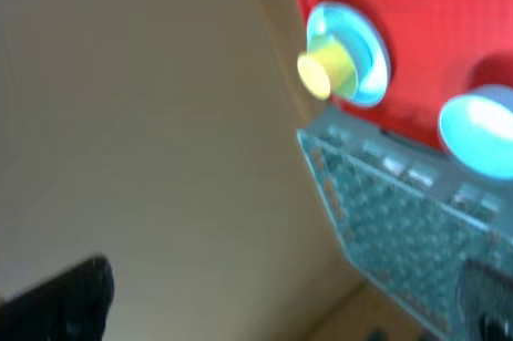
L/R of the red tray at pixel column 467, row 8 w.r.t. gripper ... Right
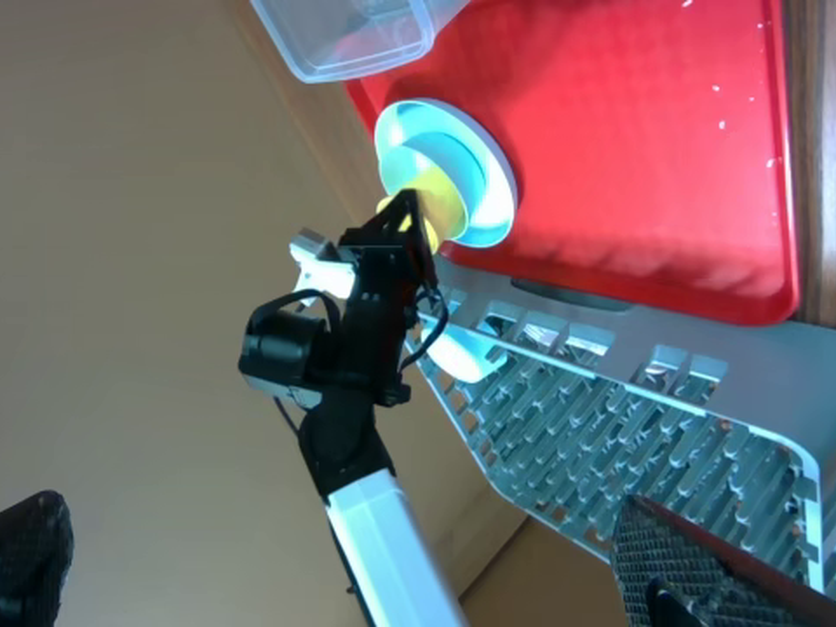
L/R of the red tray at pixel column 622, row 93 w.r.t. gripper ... Right
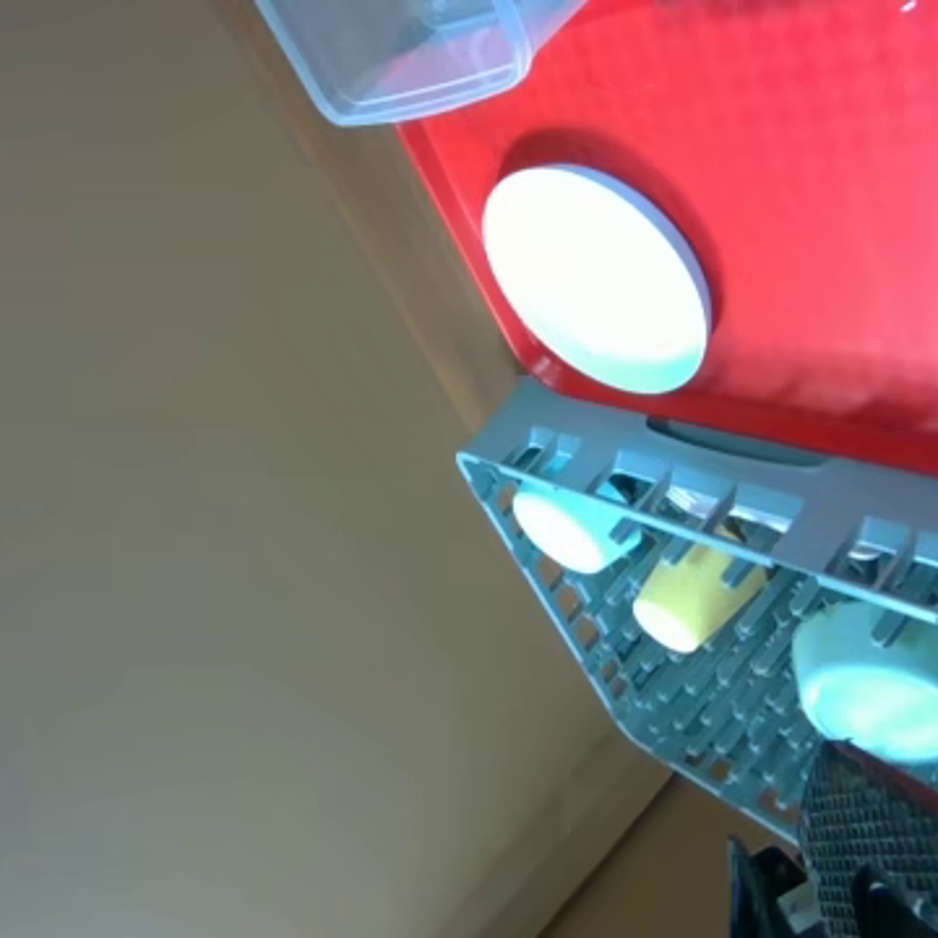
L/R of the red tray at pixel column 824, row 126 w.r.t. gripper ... Right
